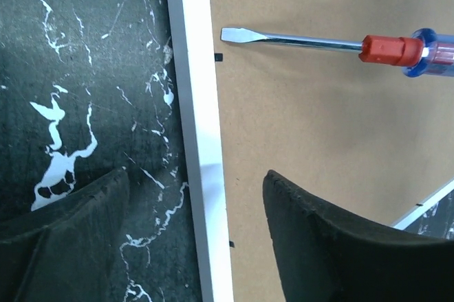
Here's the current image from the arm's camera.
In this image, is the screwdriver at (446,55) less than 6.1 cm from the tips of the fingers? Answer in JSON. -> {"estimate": false}
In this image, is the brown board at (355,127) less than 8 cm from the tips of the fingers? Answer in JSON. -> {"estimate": false}
